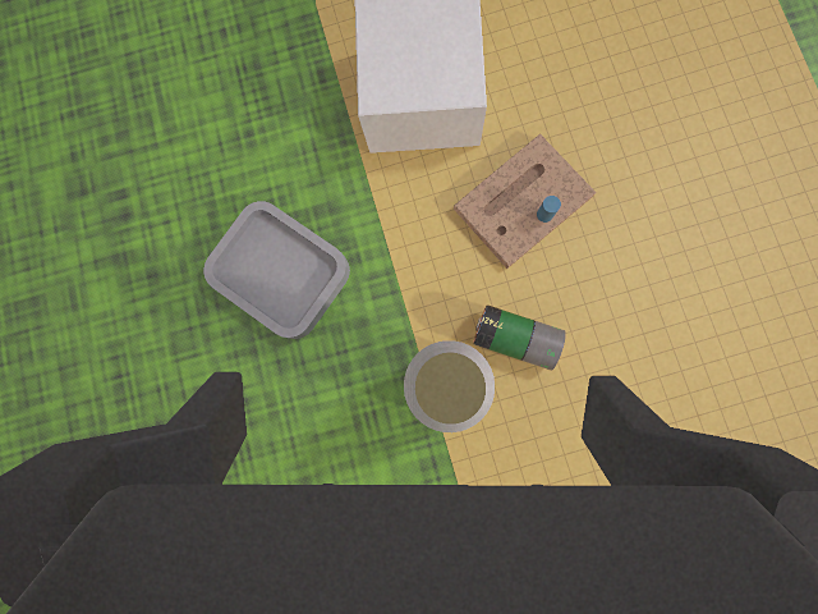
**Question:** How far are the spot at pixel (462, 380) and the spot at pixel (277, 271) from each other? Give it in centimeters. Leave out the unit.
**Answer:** 17

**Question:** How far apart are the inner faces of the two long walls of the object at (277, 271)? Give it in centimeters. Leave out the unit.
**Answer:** 6

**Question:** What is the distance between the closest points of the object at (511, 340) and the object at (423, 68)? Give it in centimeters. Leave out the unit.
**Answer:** 11

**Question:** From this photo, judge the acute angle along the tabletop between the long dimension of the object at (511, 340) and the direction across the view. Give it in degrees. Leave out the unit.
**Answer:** 19

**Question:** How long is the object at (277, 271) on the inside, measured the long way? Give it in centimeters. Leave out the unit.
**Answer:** 7

